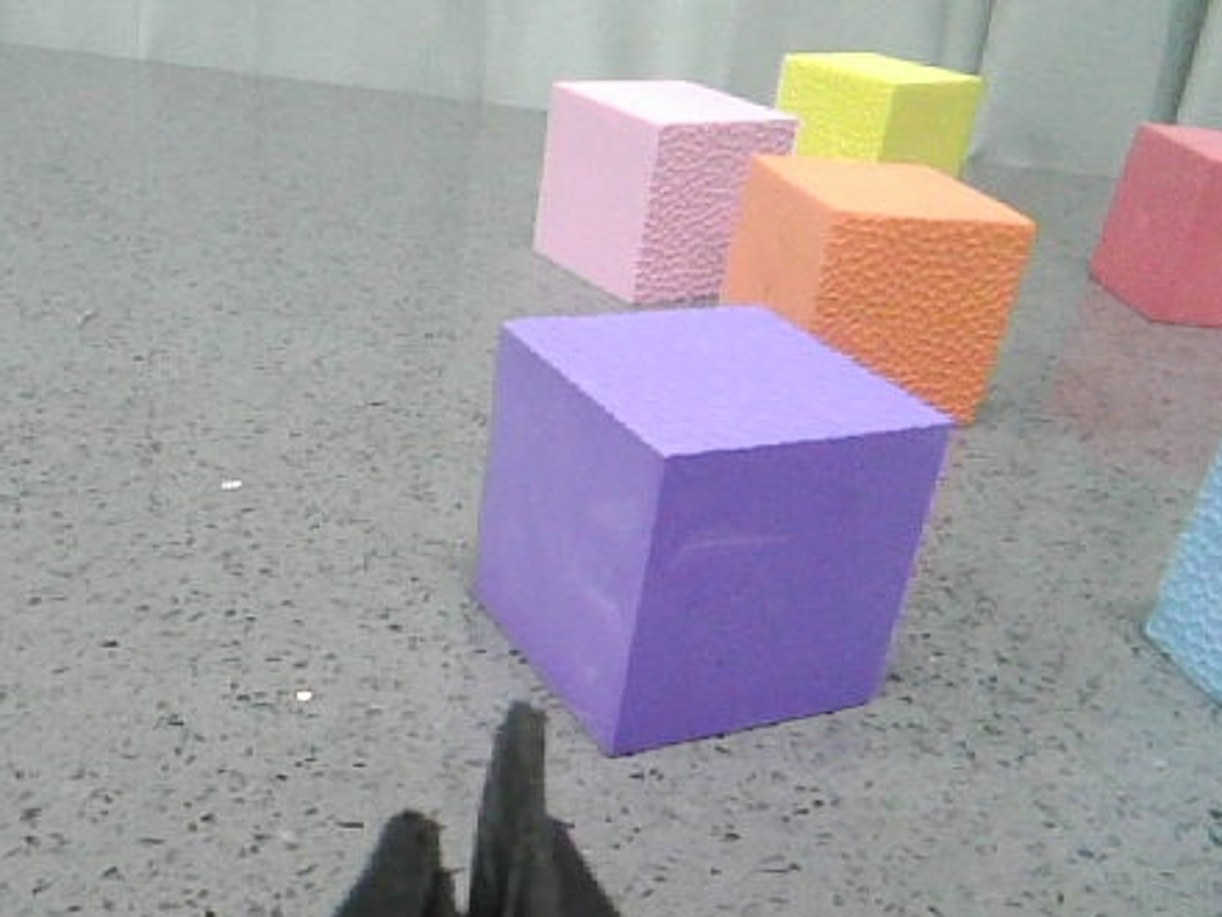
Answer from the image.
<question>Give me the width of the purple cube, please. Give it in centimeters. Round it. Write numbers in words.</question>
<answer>Eight centimetres</answer>
